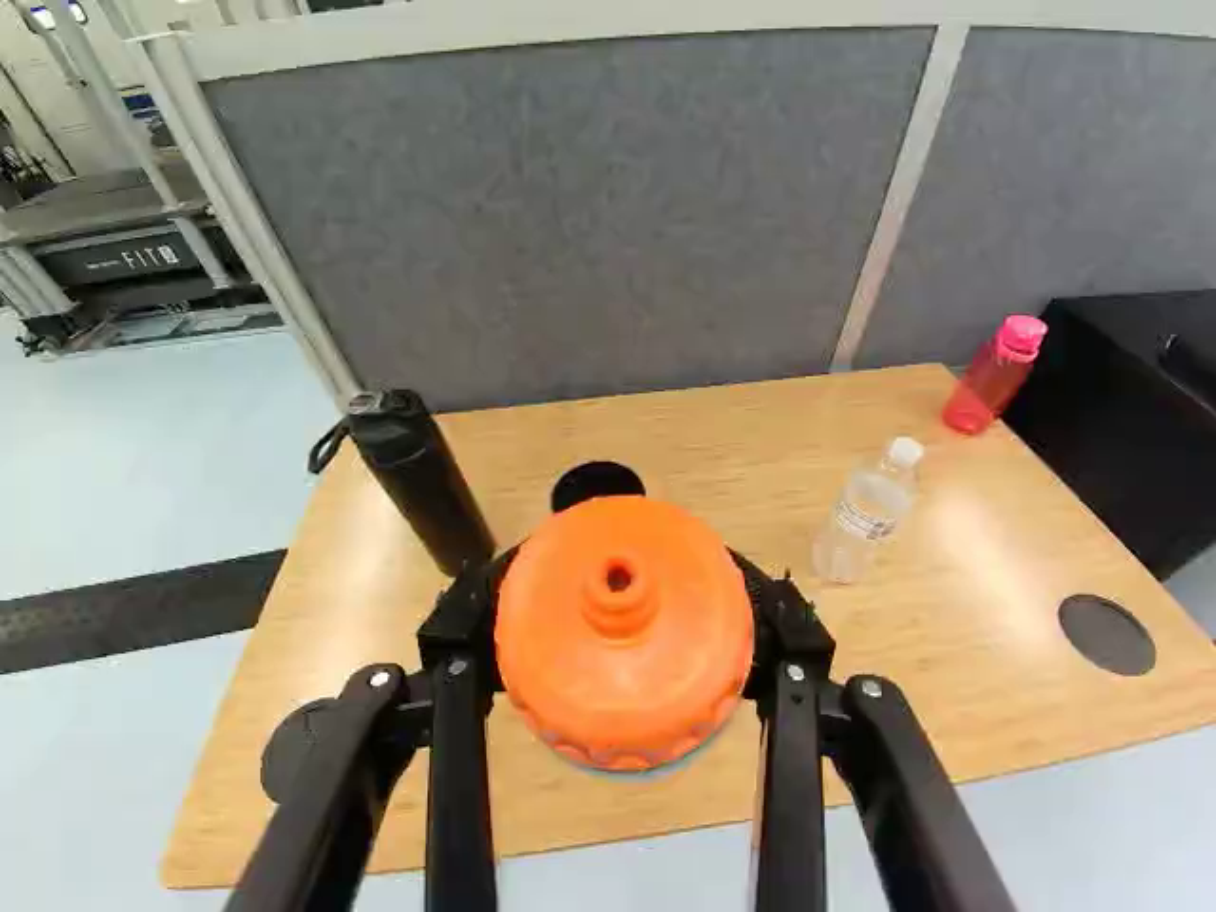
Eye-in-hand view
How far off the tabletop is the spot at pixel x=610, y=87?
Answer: 41.5 centimetres
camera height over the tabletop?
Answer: 49.1 centimetres
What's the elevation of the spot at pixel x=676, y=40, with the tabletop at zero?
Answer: 45.3 centimetres
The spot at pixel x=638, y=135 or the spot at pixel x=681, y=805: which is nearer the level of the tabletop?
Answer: the spot at pixel x=681, y=805
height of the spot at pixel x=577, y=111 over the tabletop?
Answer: 39.5 centimetres
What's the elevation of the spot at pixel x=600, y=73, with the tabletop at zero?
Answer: 42.8 centimetres
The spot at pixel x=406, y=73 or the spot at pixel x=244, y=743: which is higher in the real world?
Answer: the spot at pixel x=406, y=73
